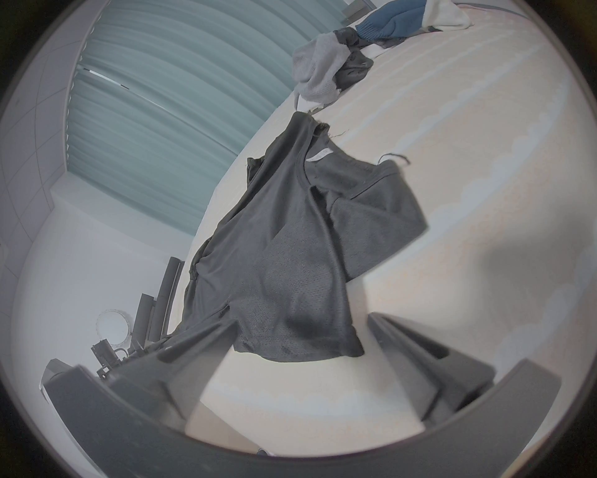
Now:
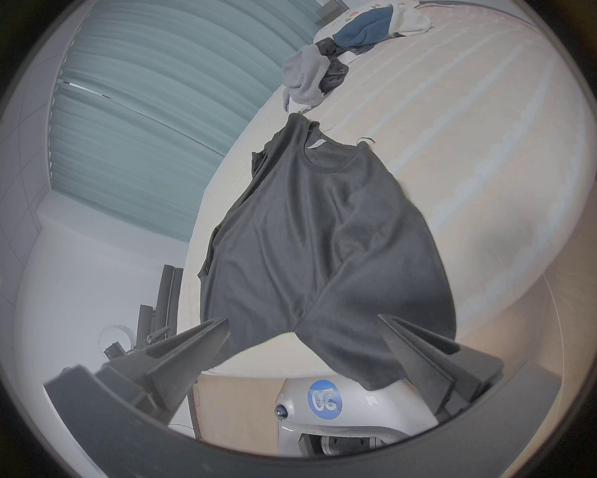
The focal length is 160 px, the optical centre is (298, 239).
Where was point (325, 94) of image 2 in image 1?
[342, 91]
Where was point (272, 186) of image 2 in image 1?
[262, 205]
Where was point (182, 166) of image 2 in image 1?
[195, 161]
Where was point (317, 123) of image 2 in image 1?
[326, 126]
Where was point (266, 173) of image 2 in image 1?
[261, 186]
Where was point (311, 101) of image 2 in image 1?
[323, 97]
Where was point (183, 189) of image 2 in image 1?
[195, 184]
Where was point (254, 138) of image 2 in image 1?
[263, 139]
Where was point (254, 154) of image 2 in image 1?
[250, 160]
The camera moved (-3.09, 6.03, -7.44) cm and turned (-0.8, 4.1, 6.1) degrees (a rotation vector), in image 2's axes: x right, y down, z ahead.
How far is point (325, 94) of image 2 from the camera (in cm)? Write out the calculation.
Match in image 1: (342, 91)
Lens distortion: too large to triangulate
Depth by eye ≈ 32.6 cm
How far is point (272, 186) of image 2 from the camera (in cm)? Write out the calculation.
Match in image 1: (262, 205)
Lens distortion: small
Without the rotation = (262, 205) rotated by (0.8, -4.1, -6.1) degrees = (246, 207)
Shift in x = 246 - 272 = -26 px
Pixels from centre = 246 - 298 = -52 px
Depth = (focal length × move right - pixels from centre × move ahead) / shift = (160 × (-3.09) - (-52) × (-7.44)) / (-26) = (-494.4 - 386.88) / (-26) = -881.28 / (-26) = 33.9 cm
